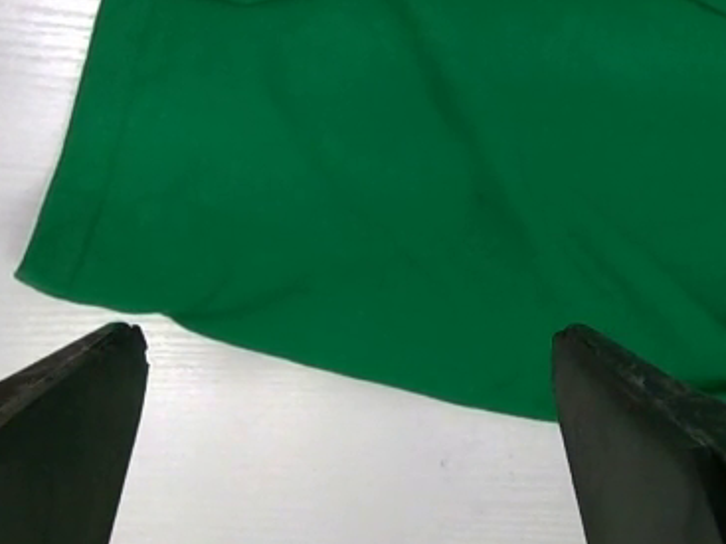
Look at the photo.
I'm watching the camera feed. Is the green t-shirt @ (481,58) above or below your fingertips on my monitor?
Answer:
Above.
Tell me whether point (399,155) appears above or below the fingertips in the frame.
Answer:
Above.
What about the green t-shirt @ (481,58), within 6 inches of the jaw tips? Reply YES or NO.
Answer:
NO.
